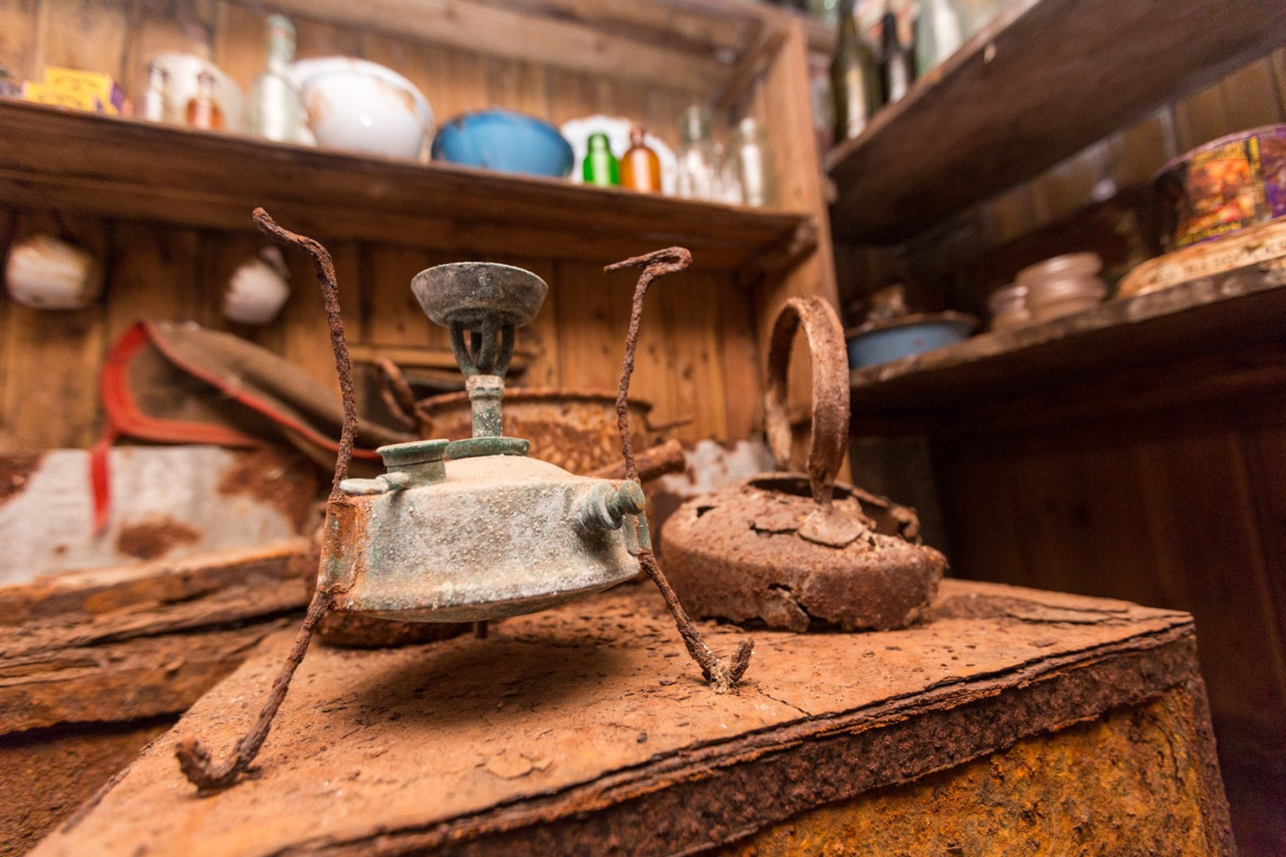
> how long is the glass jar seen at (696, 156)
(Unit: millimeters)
129 millimeters
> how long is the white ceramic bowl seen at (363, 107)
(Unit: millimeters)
159 millimeters
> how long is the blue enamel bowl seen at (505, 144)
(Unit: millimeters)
159 millimeters
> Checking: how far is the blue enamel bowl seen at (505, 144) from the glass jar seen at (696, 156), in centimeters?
29.1 centimeters
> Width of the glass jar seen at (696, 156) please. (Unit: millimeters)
58 millimeters
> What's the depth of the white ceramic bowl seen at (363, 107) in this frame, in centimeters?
69.7 centimeters
